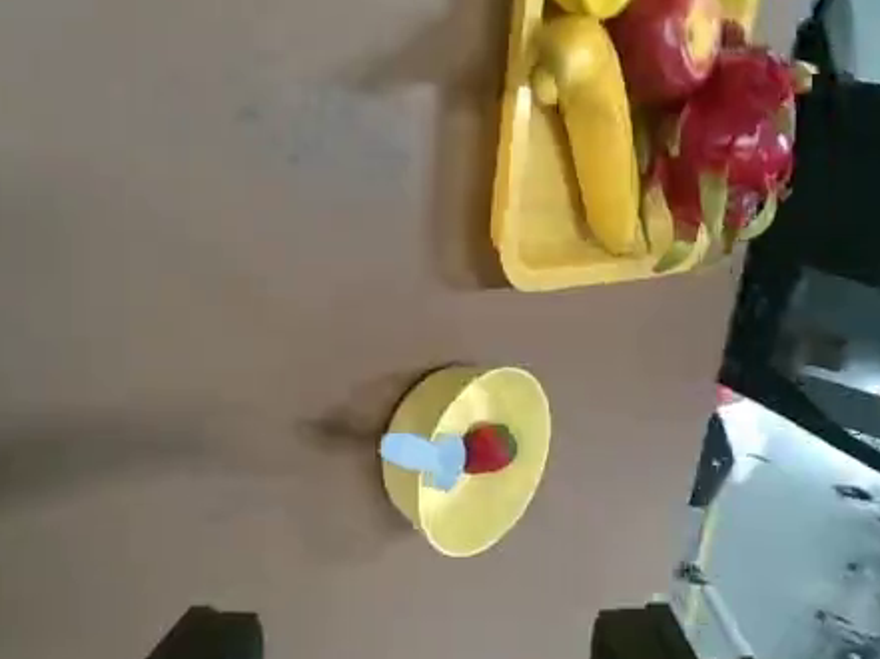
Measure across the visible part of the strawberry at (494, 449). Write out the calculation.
True size ~ 3.2 cm
Endpoints: (465, 449), (515, 449)
Apparent size = 515 - 465 = 50 px
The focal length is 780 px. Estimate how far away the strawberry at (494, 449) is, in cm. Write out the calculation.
Depth = focal length * true size / apparent size = 780 * 3.2 / 50 = 49.9 cm
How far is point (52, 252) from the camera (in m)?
0.296
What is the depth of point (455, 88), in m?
0.425
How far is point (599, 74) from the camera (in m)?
0.427
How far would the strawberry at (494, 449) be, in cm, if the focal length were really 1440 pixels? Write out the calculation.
Depth = focal length * true size / apparent size = 1440 * 3.2 / 50 = 92.2 cm
